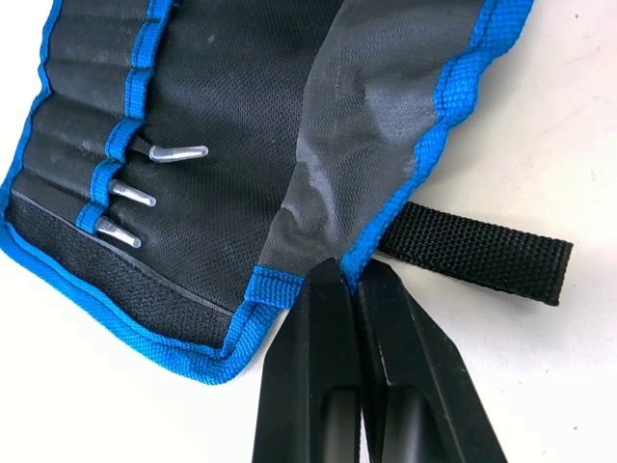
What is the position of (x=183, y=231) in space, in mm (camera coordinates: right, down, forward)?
(-42, 0, 127)

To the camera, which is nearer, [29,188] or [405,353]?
[405,353]

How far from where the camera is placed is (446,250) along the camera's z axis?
0.096 meters

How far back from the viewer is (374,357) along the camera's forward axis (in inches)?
2.50

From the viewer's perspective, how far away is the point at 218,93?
0.424ft

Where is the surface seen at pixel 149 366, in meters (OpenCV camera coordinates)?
(-0.057, 0.048, 0.135)

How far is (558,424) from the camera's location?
0.087 meters

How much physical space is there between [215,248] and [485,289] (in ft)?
0.258

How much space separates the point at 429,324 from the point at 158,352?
94 millimetres

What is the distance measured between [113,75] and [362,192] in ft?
0.401

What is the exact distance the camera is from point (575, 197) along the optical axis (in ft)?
0.299

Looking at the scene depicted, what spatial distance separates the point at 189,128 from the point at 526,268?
0.116 metres

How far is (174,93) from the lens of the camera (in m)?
0.141

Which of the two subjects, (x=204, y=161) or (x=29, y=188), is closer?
(x=204, y=161)

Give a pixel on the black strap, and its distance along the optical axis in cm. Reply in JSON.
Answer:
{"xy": [482, 253], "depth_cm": 9.3}

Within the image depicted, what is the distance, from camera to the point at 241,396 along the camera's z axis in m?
0.117

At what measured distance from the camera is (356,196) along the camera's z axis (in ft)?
0.333

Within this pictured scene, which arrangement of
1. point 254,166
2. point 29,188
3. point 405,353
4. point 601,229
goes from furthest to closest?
point 29,188 → point 254,166 → point 601,229 → point 405,353
